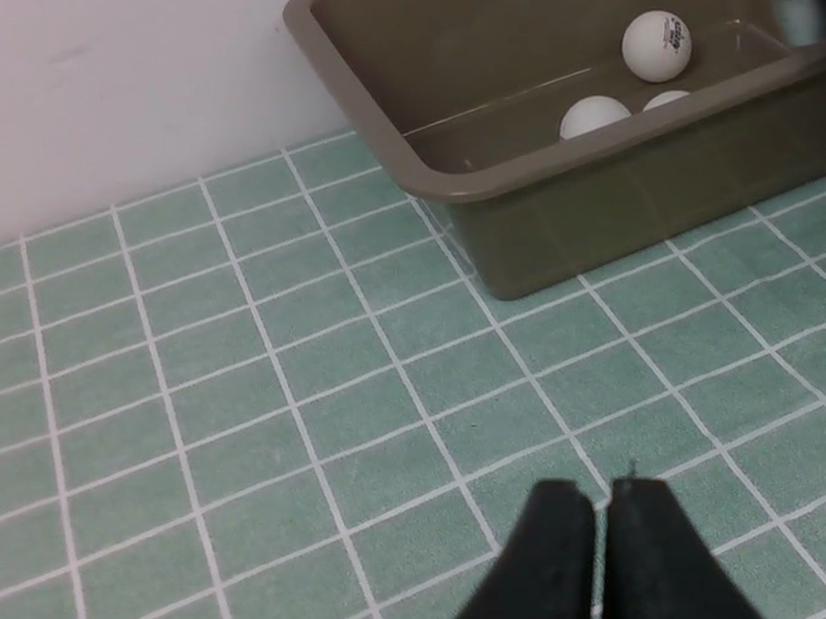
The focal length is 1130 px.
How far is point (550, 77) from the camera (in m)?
0.68
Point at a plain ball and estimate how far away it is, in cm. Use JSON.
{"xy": [654, 35], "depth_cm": 64.2}
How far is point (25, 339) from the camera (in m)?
0.55
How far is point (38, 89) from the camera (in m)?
0.59
